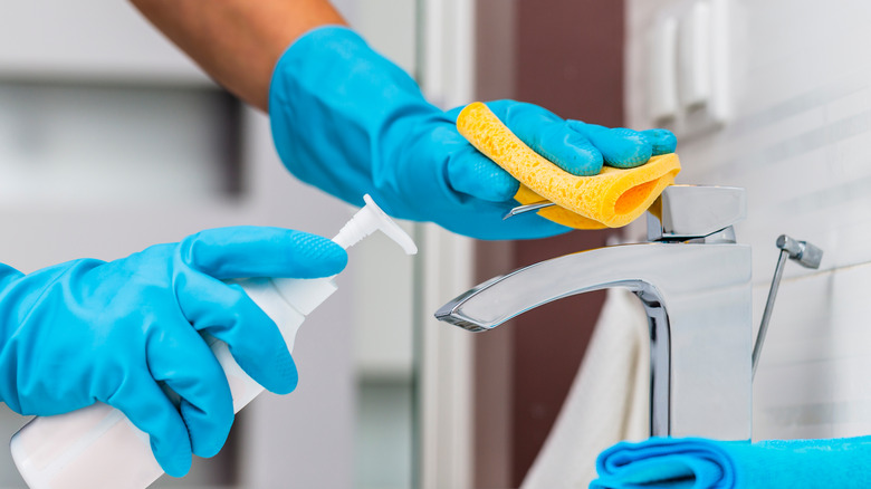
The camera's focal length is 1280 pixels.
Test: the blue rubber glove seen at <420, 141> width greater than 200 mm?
No
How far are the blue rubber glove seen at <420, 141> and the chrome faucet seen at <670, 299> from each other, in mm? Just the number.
226
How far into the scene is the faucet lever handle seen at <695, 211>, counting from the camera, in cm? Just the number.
68.0
